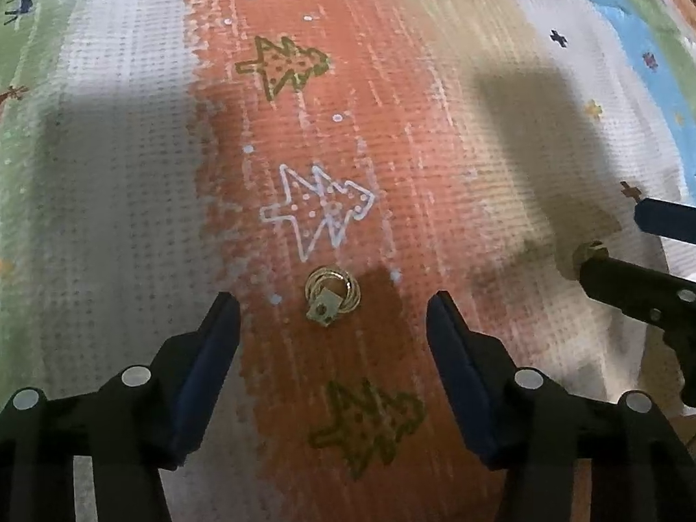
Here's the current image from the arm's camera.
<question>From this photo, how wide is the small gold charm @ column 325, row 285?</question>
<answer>1.9cm</answer>
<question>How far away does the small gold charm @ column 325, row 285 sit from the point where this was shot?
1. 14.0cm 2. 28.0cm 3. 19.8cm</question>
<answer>1. 14.0cm</answer>
